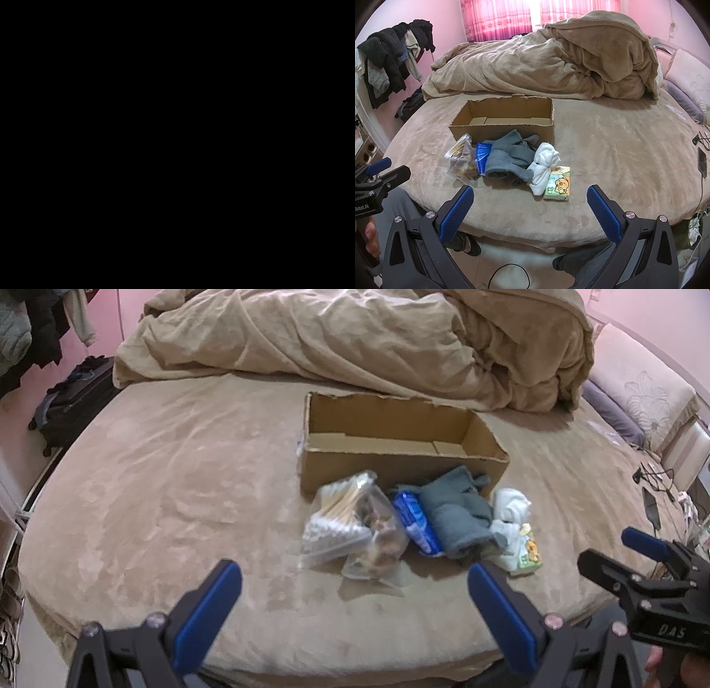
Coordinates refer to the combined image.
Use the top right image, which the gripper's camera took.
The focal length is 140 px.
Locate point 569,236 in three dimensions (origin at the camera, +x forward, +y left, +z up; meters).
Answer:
(0.208, -0.072, -0.169)

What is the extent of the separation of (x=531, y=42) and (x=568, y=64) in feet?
0.915

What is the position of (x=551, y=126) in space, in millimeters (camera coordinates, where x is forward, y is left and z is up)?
(269, -42, 37)

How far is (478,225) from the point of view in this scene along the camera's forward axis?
231 millimetres

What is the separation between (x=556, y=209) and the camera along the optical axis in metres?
0.233

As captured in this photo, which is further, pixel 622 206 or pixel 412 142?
pixel 412 142

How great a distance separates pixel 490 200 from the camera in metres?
0.250

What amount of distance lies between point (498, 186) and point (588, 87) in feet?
1.548

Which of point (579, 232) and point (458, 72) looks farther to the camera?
point (458, 72)

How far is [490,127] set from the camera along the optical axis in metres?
0.280

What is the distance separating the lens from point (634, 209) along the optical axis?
20.2 centimetres

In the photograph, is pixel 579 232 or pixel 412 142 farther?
pixel 412 142

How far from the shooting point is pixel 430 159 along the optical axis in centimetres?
32.0

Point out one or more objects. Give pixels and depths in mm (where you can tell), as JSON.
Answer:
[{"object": "blue packet", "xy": [482, 155], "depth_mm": 264}, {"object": "heaped tan duvet", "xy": [554, 62], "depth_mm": 420}, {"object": "empty open cardboard box", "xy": [506, 121]}]

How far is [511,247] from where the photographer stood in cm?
55.0

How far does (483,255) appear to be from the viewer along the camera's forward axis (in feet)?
1.693

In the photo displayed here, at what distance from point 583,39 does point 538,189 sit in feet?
1.523

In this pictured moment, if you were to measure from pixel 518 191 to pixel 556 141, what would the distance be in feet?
0.513
